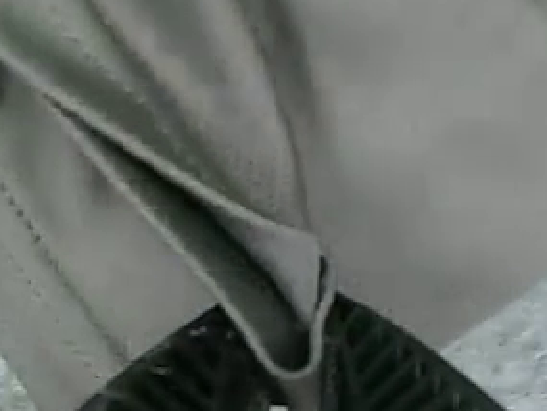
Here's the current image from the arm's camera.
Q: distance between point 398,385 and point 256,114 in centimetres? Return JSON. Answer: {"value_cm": 5.7}
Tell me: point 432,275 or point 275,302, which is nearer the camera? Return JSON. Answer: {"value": "point 275,302"}
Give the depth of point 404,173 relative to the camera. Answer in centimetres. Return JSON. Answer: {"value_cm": 15.6}
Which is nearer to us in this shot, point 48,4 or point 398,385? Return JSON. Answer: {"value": "point 398,385"}
